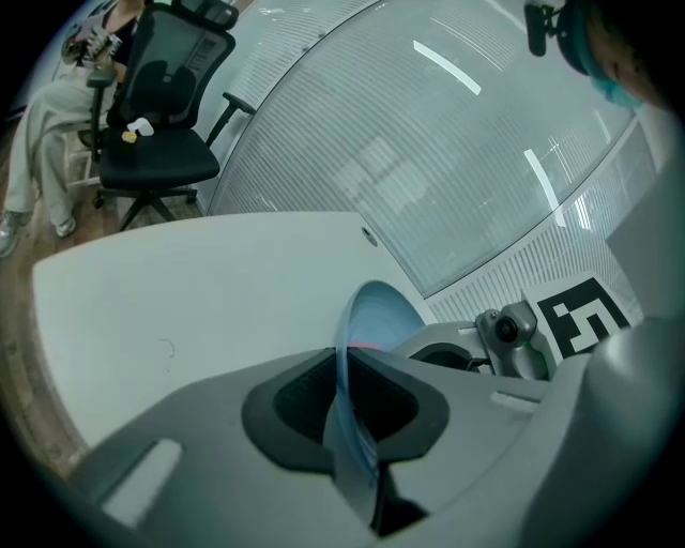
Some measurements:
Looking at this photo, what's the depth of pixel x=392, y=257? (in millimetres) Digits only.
514

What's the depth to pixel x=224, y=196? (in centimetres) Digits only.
76.6

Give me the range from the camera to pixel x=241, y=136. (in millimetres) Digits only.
568

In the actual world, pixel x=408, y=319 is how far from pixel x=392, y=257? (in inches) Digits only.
12.8

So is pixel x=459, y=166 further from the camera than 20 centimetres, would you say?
Yep.

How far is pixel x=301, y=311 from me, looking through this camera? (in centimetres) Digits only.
13.9

